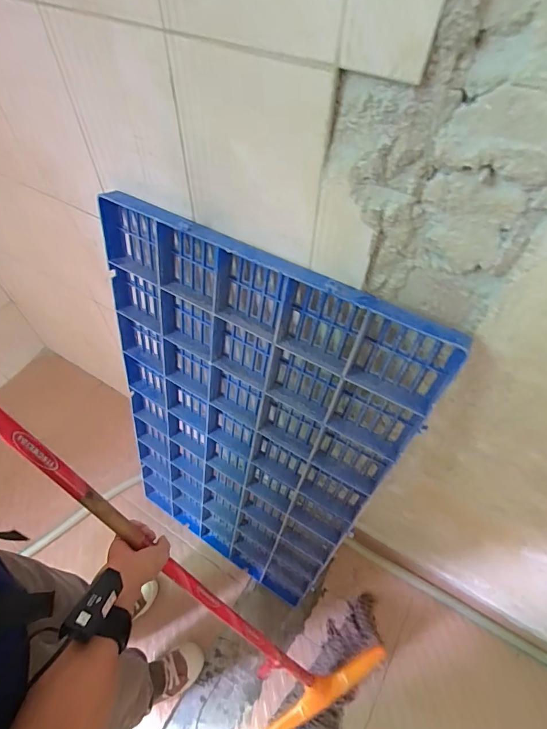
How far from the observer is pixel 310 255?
1.695ft

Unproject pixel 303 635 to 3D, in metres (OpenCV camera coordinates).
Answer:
(0.085, 0.787, 1.064)

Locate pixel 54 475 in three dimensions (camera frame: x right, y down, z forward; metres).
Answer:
(-0.285, 0.145, 0.478)

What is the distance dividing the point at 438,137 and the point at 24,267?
1.218 meters

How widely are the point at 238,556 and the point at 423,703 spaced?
63.5 centimetres

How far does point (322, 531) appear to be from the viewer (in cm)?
81.7

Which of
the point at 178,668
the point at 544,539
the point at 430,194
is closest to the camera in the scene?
the point at 430,194

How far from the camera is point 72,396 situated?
141.4cm

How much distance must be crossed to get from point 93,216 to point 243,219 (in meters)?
0.357

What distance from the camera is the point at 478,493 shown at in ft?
2.377

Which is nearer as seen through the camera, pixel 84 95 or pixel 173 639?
pixel 84 95

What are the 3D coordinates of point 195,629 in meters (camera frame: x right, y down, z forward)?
(-0.225, 0.758, 1.039)

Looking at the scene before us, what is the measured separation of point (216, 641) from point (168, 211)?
1120 mm

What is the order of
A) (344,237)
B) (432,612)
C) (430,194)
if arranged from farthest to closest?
(432,612) > (344,237) > (430,194)

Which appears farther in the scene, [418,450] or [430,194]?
[418,450]

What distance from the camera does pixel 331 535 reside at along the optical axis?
814 mm

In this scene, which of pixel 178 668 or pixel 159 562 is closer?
pixel 159 562

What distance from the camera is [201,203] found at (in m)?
0.558

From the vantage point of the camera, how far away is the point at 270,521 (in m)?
0.912

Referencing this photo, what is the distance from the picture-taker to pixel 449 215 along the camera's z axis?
414 millimetres

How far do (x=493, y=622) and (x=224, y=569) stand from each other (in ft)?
2.593

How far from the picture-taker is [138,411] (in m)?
0.949

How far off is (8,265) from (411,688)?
1.724 meters
